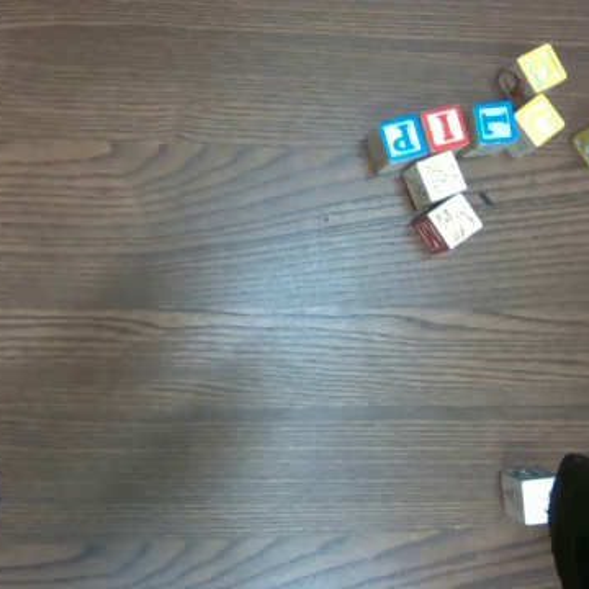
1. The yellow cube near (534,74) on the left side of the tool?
no
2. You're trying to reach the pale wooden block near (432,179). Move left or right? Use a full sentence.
To center on the pale wooden block near (432,179), the arm must translate right.
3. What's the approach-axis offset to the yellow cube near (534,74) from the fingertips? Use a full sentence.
Moving straight along its axis, the tool tip reaches the level of the yellow cube near (534,74) after 35.1 cm.
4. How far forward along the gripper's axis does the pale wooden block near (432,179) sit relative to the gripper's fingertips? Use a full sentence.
In the pointing direction, the distance still to close between the jaws and the pale wooden block near (432,179) is 30.4 cm.
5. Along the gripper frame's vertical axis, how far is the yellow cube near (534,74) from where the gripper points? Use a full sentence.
In the gripper frame, the vertical correction needed to align with the yellow cube near (534,74) is 4.8 cm up.
